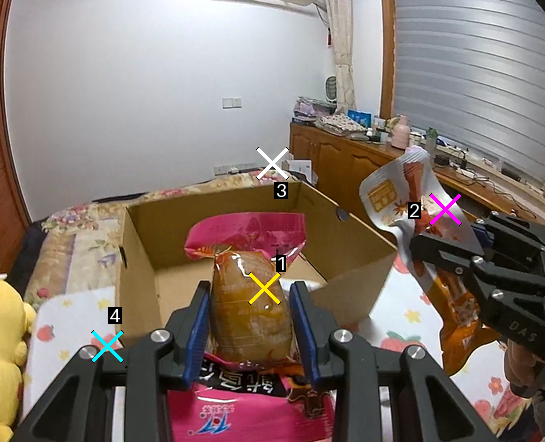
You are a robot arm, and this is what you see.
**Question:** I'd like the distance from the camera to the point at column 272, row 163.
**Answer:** 241.7 cm

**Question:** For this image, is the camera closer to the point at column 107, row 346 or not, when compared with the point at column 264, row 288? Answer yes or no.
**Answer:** no

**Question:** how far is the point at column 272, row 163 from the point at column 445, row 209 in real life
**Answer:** 234.3 cm

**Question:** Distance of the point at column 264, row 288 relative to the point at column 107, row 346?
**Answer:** 29.0 cm

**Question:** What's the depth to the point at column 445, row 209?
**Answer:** 14.4 cm

